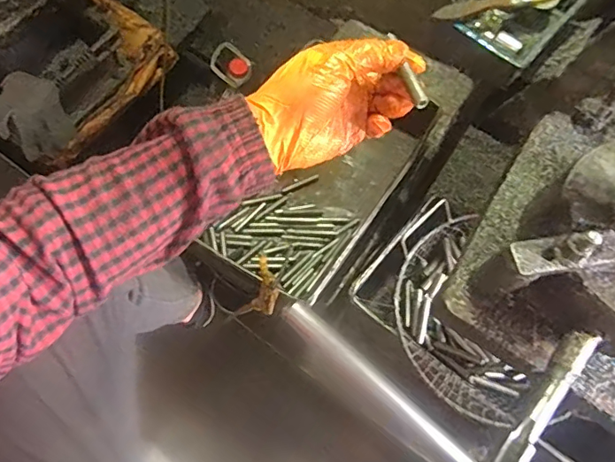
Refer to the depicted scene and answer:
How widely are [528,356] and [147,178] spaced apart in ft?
1.26

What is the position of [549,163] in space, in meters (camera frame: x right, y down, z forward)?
(0.265, -0.075, 0.576)

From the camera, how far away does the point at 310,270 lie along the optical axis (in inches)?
34.05

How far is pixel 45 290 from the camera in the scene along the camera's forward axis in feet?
1.17

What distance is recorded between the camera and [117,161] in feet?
1.22

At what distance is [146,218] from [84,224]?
1.74 inches

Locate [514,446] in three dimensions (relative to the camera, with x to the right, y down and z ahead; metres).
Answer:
(0.166, 0.174, 0.420)

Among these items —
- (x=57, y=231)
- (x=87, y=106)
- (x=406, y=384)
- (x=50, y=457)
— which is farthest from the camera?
(x=87, y=106)

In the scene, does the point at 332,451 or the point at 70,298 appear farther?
the point at 332,451

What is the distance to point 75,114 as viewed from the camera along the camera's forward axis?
3.504 ft

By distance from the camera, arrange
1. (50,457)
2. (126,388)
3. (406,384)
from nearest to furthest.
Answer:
(50,457)
(126,388)
(406,384)

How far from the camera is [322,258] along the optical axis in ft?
2.87

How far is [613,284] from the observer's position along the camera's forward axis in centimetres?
44.4

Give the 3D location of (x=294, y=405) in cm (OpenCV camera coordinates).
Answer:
(-3.9, 48.0, 137.9)

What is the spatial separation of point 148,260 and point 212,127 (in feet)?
0.39

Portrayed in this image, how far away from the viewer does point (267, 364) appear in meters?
1.39

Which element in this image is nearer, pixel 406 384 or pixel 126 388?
pixel 126 388

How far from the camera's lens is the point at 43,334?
36.1 centimetres

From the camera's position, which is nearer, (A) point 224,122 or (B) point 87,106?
(A) point 224,122

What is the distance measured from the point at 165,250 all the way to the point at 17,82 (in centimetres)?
74.6

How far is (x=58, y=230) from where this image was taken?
1.135 feet

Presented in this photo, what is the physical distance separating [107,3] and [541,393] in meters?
1.19

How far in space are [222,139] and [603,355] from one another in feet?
1.35
